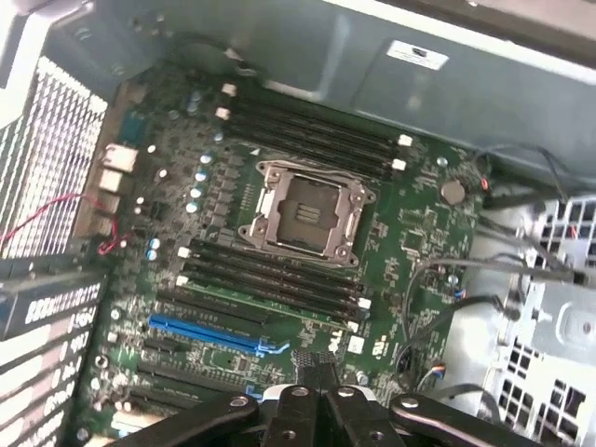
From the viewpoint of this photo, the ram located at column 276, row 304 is 0.29 meters away.
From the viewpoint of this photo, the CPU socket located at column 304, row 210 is 0.31 meters away.
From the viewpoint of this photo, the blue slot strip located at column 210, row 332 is 0.29 meters away.
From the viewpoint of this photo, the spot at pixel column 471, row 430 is 0.08 meters away.
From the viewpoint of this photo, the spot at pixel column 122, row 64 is 0.24 meters away.
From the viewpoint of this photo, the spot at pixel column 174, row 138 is 0.31 meters away.
